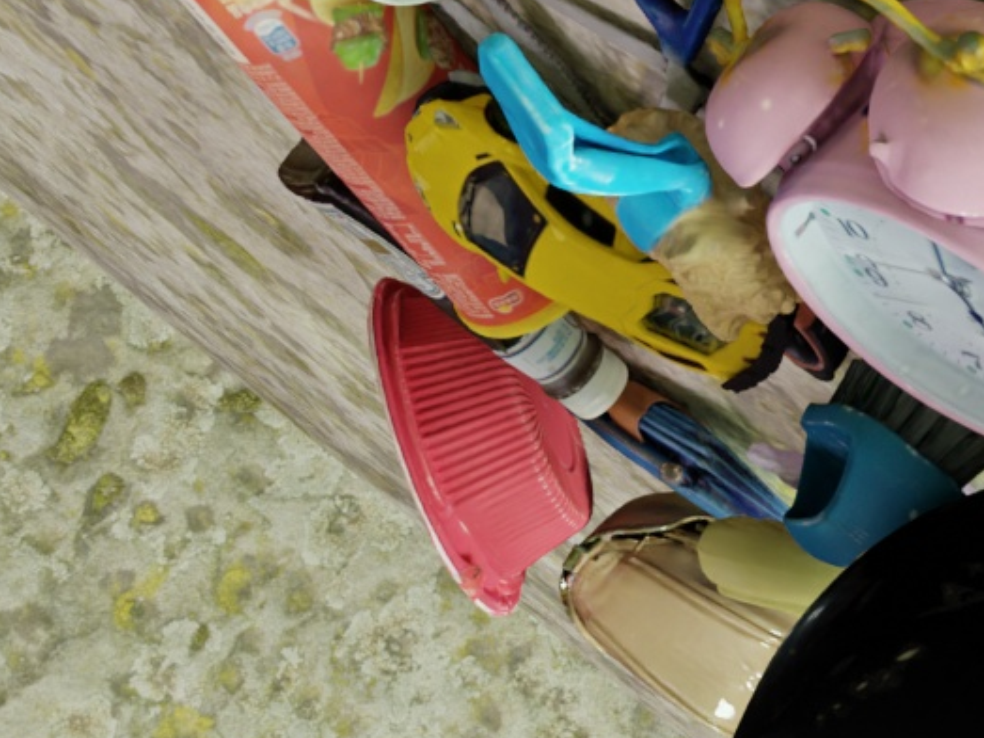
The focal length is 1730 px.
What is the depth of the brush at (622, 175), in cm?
44.7
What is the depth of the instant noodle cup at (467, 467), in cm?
92.4
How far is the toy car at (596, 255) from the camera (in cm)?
60.3
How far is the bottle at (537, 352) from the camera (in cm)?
82.2
